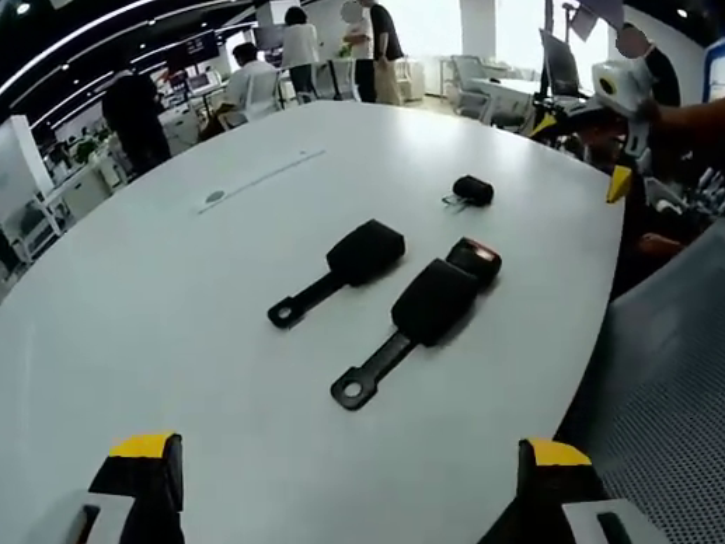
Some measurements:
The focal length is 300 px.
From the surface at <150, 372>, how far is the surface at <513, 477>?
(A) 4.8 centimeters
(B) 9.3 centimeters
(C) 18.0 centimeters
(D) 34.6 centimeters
(D) 34.6 centimeters

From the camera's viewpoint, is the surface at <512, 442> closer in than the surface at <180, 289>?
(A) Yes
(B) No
(A) Yes

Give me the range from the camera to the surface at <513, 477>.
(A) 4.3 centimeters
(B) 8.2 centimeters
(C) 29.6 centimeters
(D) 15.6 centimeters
(D) 15.6 centimeters

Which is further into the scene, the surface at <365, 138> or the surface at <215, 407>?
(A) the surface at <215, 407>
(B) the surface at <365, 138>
(B) the surface at <365, 138>

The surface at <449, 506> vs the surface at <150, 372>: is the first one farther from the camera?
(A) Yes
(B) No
(B) No

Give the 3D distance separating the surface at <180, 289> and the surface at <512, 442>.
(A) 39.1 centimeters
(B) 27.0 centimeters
(A) 39.1 centimeters

